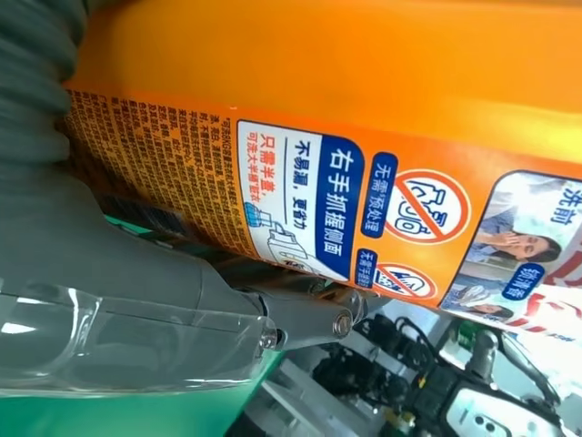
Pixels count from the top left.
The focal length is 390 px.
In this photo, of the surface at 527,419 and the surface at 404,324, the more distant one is the surface at 404,324.
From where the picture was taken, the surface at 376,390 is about 48.9 in away.
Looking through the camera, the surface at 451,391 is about 43.6 in away.
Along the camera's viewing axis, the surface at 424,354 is 47.1 in out.
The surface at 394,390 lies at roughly 47.2 in from the camera.
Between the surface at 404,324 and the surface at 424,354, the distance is 4.5 in.
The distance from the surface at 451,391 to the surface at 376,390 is 9.1 in.
